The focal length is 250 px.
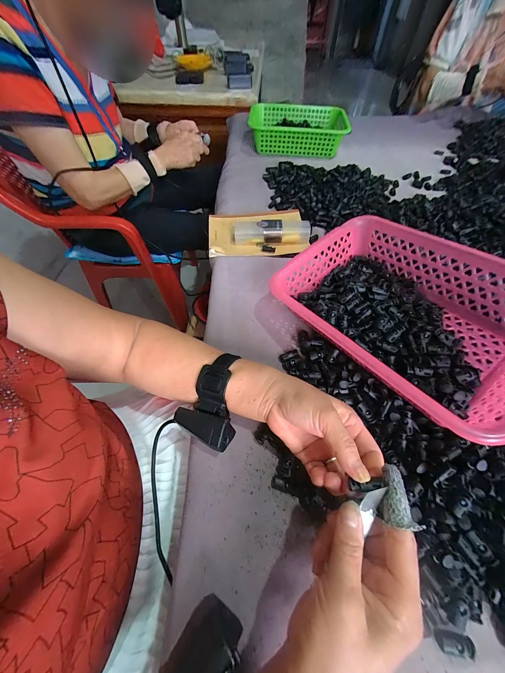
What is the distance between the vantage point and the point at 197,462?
0.287 meters

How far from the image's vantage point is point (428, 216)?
46.5cm

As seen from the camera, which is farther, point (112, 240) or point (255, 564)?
point (112, 240)

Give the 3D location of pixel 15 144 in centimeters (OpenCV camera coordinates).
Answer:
(-54.5, -44.2, 56.6)

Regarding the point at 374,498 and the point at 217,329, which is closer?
the point at 374,498

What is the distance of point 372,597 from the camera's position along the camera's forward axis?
0.170 m

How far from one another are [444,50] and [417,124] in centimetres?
21.3

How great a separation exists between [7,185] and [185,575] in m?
0.897

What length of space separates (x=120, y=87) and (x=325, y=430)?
196.2cm

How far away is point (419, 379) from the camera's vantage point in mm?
283

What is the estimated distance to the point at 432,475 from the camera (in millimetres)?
258

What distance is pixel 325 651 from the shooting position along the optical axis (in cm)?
15.0

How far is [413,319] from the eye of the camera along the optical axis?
1.083 ft

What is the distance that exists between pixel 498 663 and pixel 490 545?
0.089 m

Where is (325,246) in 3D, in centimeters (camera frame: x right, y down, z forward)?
(11.5, -14.2, 38.9)

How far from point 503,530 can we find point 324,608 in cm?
19.6

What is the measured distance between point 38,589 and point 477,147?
1.307 m

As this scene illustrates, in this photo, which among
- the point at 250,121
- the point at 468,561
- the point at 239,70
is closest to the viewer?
the point at 468,561

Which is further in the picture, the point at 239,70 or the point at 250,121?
the point at 239,70

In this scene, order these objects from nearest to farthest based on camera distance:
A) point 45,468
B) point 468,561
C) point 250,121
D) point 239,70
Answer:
point 45,468
point 468,561
point 250,121
point 239,70

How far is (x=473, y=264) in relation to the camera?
31.3 cm

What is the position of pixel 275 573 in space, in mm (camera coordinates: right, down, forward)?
(23, 230, 238)

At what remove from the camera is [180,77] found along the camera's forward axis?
1434mm
